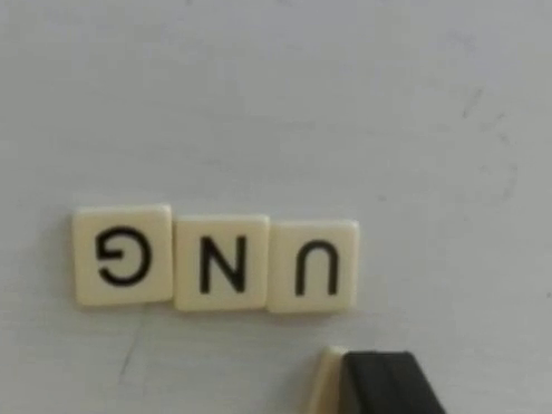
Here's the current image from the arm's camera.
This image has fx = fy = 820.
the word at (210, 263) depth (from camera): 16.1 cm
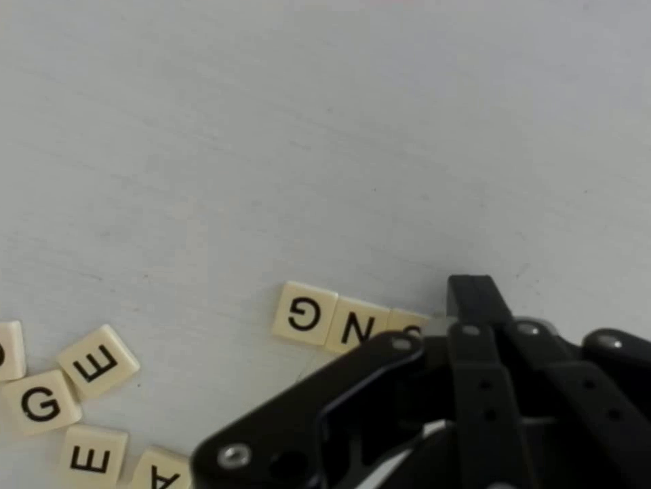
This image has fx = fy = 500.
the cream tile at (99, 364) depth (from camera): 16.2 cm
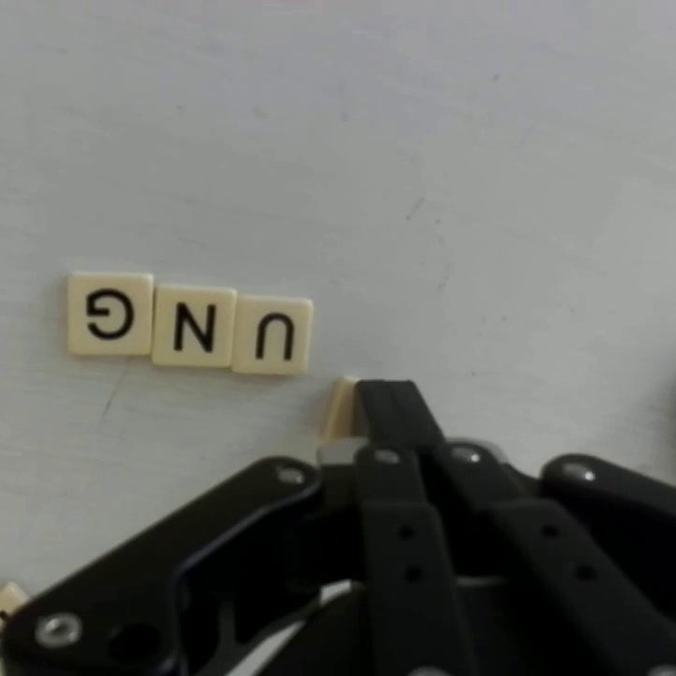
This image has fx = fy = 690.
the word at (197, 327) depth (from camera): 16.1 cm
